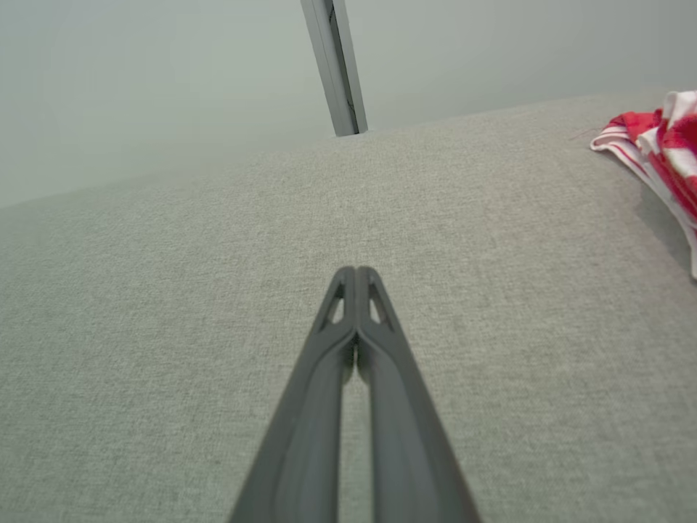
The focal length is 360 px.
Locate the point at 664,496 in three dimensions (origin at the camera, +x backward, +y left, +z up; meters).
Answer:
(-0.103, -0.100, -0.075)

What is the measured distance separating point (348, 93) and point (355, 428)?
24.44 inches

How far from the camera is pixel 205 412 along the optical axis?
0.528 ft

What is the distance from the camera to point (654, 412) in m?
0.120

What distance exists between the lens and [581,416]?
0.411 feet

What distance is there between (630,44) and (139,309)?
0.747 m

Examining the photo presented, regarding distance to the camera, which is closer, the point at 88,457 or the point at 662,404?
the point at 662,404

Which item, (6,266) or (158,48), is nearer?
(6,266)

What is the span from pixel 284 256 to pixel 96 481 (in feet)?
0.464

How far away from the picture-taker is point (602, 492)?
0.109m

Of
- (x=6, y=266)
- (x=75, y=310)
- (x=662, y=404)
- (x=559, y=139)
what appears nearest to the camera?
(x=662, y=404)

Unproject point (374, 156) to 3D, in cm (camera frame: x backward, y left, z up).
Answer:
(-31.3, -2.3, 9.4)

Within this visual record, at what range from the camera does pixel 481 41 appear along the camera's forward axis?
54.7 cm

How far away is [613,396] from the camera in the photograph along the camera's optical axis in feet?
0.418

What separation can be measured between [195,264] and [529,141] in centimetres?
27.1

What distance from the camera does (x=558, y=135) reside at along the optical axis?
0.275m

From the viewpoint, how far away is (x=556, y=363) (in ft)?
0.461

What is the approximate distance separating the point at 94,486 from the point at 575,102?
1.488 feet

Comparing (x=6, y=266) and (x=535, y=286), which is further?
(x=6, y=266)

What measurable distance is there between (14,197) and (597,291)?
1.180 meters

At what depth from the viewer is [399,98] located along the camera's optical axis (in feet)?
2.036

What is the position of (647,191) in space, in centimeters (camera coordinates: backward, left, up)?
(-20.2, -18.1, 4.2)

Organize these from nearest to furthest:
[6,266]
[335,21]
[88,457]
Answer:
[88,457] → [6,266] → [335,21]
